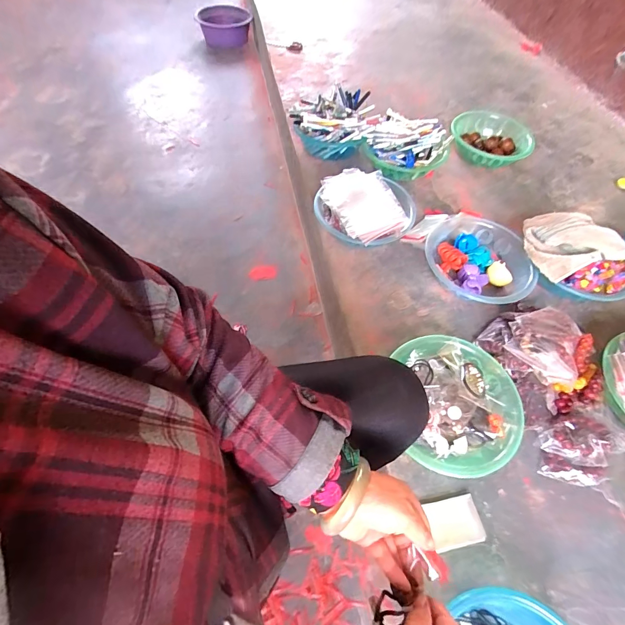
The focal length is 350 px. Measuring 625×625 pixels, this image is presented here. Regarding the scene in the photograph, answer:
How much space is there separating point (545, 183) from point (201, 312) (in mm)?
1104

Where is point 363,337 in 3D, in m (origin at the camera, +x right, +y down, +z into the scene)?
(0.108, 0.052, 0.746)

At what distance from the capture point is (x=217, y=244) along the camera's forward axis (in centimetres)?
111.8

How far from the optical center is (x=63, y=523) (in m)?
0.15

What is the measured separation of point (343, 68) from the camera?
4.252 feet

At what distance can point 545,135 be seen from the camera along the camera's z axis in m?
1.17

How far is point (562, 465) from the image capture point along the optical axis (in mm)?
601

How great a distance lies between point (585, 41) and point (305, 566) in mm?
1899

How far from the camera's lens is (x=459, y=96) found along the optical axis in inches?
48.00

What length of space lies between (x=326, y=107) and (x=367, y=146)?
158 millimetres

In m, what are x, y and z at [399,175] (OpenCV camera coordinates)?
(0.237, -0.371, 0.960)

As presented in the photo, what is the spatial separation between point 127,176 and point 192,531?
1478mm

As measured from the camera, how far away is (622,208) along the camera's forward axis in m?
0.97

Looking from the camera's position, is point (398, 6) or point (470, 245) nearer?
point (470, 245)

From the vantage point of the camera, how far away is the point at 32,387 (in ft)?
0.51

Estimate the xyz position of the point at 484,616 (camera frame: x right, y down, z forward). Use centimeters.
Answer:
(24.1, 42.8, 49.8)

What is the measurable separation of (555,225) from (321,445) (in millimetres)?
751

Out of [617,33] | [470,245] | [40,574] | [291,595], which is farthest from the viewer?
[617,33]

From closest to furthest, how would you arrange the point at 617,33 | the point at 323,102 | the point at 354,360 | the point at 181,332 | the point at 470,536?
the point at 181,332 → the point at 354,360 → the point at 470,536 → the point at 323,102 → the point at 617,33

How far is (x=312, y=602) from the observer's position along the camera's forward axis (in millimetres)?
645

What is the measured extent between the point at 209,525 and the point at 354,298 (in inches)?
23.76

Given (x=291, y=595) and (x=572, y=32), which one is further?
(x=572, y=32)

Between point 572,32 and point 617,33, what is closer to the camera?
point 617,33
